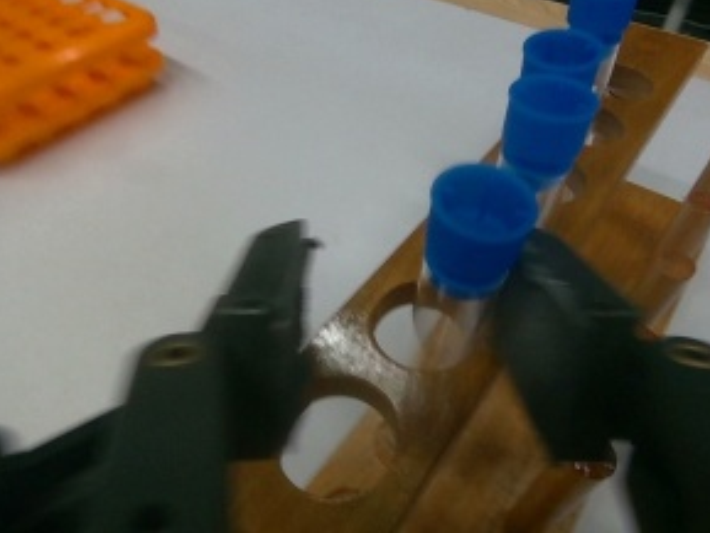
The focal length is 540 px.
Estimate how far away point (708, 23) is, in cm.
162.1
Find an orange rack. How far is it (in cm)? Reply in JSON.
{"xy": [57, 60], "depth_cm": 27.6}
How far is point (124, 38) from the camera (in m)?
0.296
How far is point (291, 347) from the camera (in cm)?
7.9
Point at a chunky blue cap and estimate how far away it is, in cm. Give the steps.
Location: (553, 104)
Edge pixels: (504, 120), (586, 134)
Span in pixels = √((586 - 504)² + (134 - 120)²) = 83 px
Actual span ≈ 1.5 cm
Distance = focal length × actual span / span in pixels = 540 × 1.5 / 83 = 9.8 cm
